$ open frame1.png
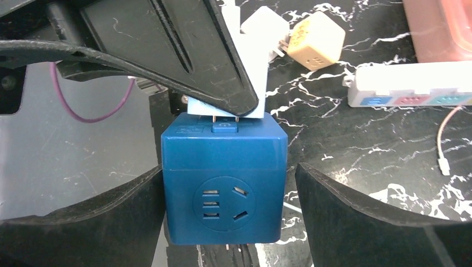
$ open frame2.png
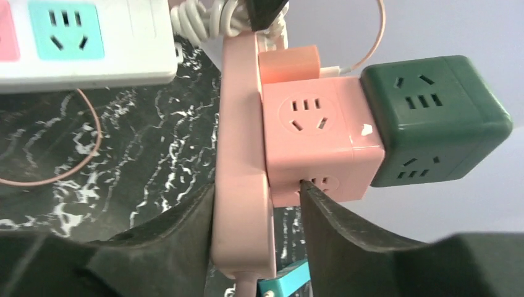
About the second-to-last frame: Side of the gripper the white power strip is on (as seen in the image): right
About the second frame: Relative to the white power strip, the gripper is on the right.
